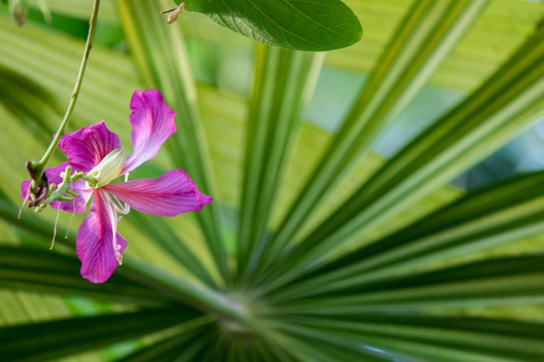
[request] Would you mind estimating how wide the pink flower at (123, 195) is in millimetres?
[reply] Maybe 111 millimetres.
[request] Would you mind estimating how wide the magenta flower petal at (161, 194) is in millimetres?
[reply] Maybe 22 millimetres.
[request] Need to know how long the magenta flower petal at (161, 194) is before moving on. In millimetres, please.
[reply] It measures roughly 59 millimetres.
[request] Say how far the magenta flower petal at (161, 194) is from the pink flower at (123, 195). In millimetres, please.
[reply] They're about 24 millimetres apart.
